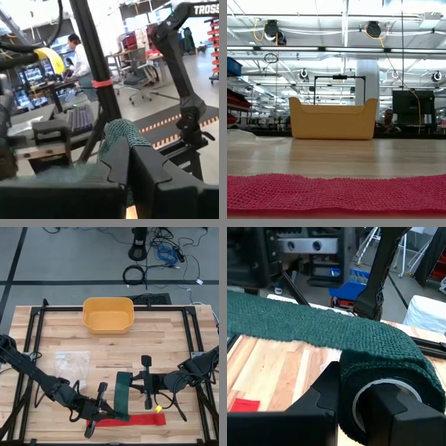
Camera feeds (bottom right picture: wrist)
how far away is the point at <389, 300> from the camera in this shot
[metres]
3.20 m from the camera.
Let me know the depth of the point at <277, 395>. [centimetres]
42 cm.
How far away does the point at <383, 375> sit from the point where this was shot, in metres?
That's 0.08 m.
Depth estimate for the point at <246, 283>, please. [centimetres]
The depth is 14 cm.
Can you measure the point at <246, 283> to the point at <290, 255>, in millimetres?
approx 39 mm
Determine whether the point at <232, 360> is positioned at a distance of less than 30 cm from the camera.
Nope
